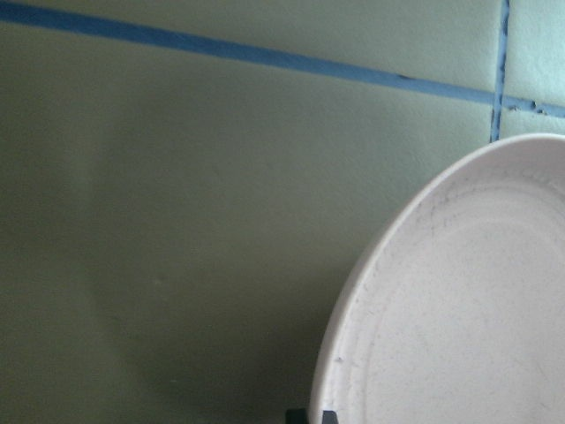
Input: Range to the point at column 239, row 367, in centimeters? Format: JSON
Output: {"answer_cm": 25.2}
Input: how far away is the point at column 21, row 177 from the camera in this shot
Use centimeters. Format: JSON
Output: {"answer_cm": 19.7}
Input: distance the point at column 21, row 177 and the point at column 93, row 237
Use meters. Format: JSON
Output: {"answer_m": 0.043}
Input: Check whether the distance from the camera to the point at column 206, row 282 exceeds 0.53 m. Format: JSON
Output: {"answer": false}
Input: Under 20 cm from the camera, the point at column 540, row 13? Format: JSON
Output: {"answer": false}
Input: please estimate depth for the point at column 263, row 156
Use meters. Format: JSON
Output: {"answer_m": 0.249}
